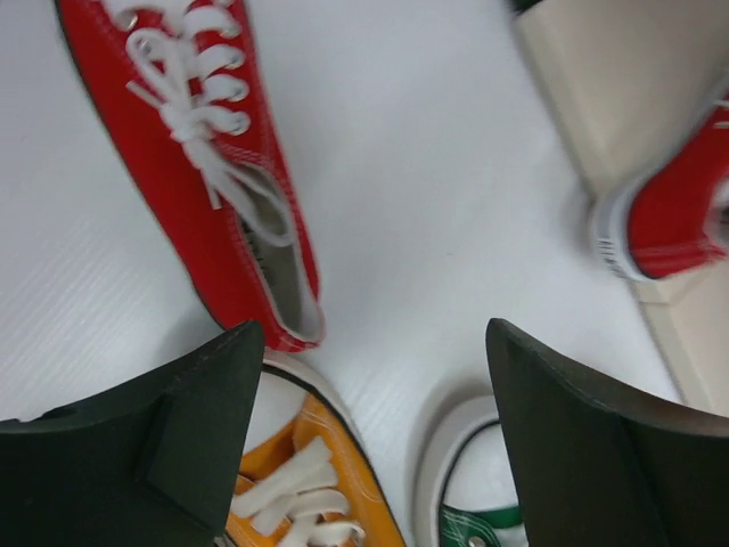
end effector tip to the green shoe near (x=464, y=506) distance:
17.4 cm.
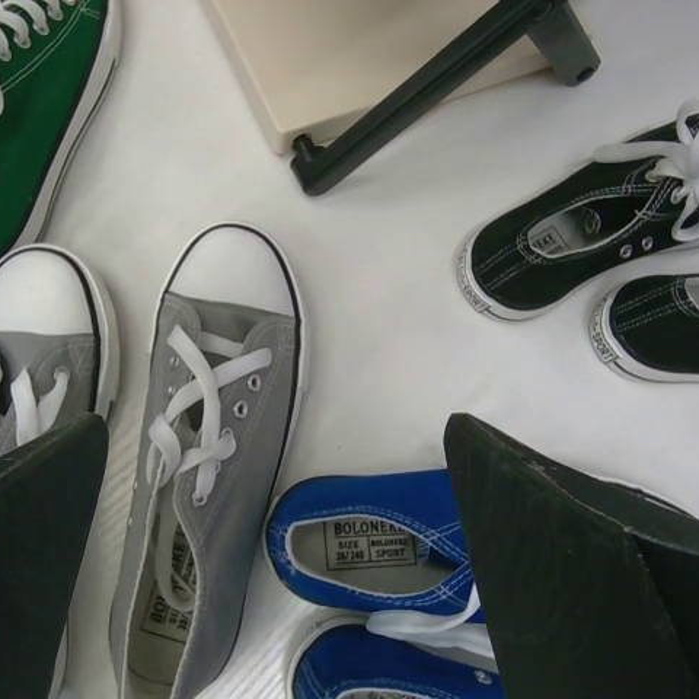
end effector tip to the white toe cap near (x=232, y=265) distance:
18.0 cm.
